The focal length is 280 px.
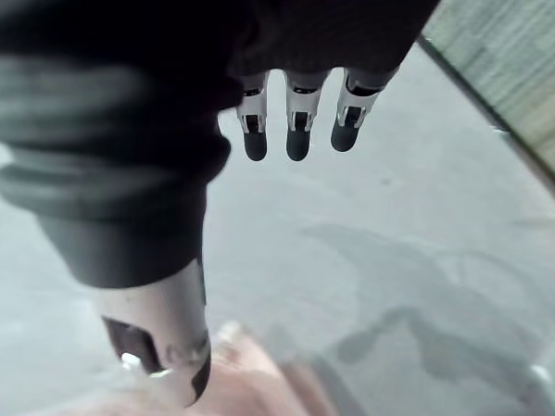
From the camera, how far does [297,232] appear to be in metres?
0.306

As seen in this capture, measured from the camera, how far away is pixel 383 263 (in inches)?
13.03

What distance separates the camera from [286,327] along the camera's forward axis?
24.0cm

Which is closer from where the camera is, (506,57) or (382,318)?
(382,318)

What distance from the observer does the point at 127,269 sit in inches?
2.26

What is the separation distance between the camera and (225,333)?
21.7 cm

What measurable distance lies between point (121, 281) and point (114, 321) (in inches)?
0.55

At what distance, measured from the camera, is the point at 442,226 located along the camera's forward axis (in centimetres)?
42.3

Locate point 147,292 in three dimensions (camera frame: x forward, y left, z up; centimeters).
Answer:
(6.2, 3.0, -1.9)

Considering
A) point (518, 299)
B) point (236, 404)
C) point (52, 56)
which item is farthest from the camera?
point (518, 299)

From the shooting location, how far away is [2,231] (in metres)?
0.193

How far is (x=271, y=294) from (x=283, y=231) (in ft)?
0.237

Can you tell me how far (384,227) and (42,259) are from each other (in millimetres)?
354

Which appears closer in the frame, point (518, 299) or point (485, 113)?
point (518, 299)

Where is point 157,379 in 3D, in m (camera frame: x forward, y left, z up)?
(0.078, 0.035, -0.050)

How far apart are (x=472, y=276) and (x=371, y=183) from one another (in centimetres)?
18.5

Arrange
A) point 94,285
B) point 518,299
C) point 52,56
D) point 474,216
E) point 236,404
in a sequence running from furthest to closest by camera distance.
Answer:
point 474,216 → point 518,299 → point 236,404 → point 94,285 → point 52,56

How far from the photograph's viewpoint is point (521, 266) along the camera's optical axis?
446 mm

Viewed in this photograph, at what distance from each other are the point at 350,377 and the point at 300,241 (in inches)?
5.24

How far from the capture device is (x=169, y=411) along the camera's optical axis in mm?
175

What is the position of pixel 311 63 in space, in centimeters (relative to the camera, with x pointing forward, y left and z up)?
(7.0, -0.8, 3.5)

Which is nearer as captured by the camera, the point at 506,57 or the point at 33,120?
the point at 33,120
